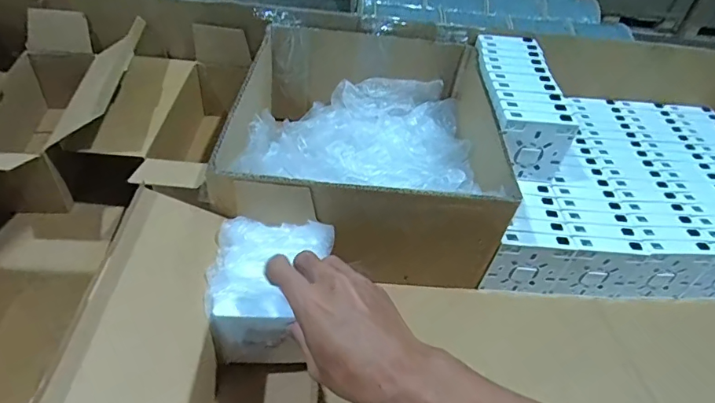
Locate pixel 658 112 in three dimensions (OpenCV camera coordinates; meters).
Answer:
(0.482, -0.143, 0.734)

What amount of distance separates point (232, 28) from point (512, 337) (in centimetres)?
58.9

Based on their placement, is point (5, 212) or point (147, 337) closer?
point (147, 337)

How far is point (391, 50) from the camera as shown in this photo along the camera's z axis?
66.4 cm

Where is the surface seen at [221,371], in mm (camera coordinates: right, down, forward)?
(-129, 161, 435)

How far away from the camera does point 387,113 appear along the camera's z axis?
27.79 inches

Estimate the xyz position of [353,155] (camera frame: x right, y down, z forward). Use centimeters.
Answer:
(-0.5, -6.1, 60.6)

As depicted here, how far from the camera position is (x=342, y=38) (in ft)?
2.132

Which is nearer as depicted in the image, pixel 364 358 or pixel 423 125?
pixel 364 358

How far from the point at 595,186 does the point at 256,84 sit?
1.594 feet

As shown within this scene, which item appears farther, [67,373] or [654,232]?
[654,232]

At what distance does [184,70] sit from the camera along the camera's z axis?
25.28 inches

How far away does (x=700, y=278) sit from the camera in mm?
555

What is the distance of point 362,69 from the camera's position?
68.7cm

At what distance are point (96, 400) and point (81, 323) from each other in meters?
0.055

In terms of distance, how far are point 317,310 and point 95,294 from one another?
168 mm

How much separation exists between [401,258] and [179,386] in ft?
0.859

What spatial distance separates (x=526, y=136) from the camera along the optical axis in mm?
530

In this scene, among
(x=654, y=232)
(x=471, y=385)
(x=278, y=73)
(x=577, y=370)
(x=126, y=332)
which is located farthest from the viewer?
(x=278, y=73)

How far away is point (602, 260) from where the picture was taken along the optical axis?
51.7cm

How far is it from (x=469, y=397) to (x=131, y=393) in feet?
0.750

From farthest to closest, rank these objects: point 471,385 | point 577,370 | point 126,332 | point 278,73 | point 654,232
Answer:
point 278,73 → point 577,370 → point 654,232 → point 126,332 → point 471,385

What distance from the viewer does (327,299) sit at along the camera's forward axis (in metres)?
0.322
